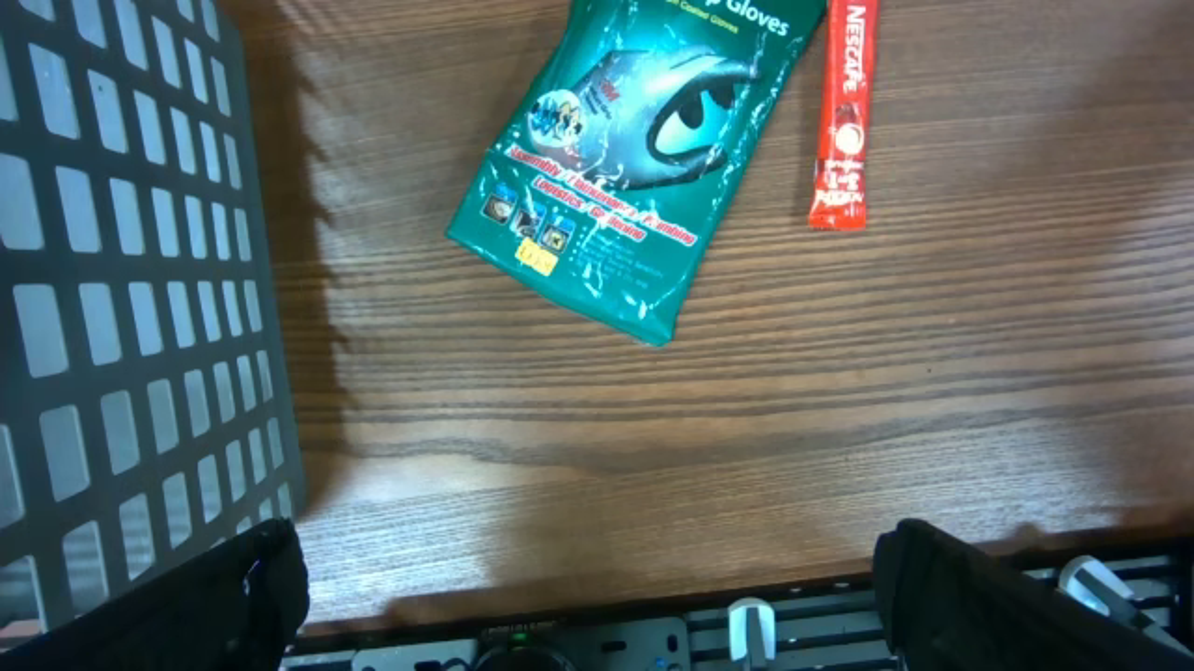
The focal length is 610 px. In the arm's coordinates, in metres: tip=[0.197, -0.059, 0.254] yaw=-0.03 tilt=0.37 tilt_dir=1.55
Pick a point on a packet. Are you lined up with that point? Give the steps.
Packet: pixel (599, 196)
Going straight down, the gripper lands at: (596, 355)
Offset right in the picture ≈ 0.000 m
Offset up in the picture ≈ 0.091 m
Picture right, in the arm's axes = (cos(yaw), sin(yaw)) = (cos(-0.03), sin(-0.03)) = (1.000, -0.030)
Picture up, in the arm's axes = (-sin(yaw), cos(yaw)) = (0.030, 1.000)
Move = offset right × picture right + offset up × picture up = 0.000 × (1.000, -0.030) + 0.091 × (0.030, 1.000) = (0.003, 0.091) m
New position = tip + move = (0.197, -0.059) + (0.003, 0.091) = (0.200, 0.032) m
Length of the move = √(0.003² + 0.091²) = 0.091 m
Lined up (within 0.02 m)? 0.091 ≥ 0.02, so no
